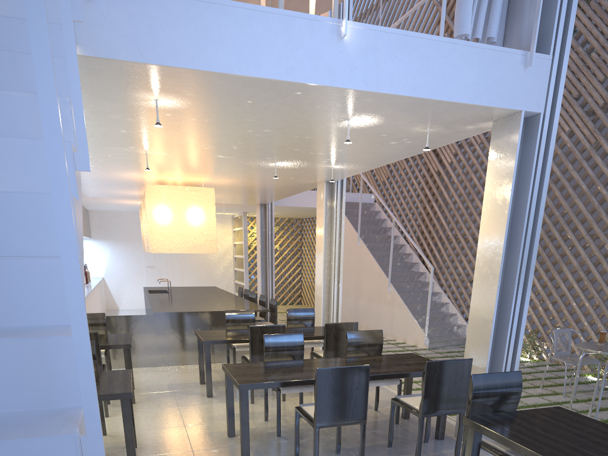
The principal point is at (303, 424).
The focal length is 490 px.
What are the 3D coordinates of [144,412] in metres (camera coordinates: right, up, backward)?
(-0.80, 0.06, -2.44)

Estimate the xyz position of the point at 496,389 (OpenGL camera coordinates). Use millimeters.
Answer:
(612, 112, -1555)

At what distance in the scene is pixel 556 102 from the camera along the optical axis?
1673 millimetres

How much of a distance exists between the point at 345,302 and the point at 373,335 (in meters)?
3.04

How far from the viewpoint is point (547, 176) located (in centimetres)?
175

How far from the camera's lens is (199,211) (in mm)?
3279

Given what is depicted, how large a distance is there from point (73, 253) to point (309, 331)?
8.09 feet

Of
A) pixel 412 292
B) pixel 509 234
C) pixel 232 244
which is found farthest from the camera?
pixel 232 244

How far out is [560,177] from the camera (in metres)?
3.44

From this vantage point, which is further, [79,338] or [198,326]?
[198,326]

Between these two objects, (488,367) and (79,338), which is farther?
(488,367)

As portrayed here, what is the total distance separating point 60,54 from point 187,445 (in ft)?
4.37

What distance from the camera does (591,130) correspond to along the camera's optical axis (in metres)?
3.21

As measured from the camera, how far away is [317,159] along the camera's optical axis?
256 cm

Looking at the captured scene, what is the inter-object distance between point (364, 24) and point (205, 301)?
2.84 meters

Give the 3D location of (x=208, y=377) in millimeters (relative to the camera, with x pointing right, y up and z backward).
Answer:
(-521, 254, -2670)

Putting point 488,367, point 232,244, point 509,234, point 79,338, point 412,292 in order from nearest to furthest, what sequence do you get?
point 79,338 < point 509,234 < point 488,367 < point 412,292 < point 232,244

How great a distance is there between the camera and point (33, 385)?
0.61 meters

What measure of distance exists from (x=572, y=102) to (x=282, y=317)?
3.52 m

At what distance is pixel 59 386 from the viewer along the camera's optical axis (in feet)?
2.05

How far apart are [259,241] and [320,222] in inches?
71.3

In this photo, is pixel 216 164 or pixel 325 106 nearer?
pixel 325 106

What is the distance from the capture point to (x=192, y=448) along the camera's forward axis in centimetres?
201
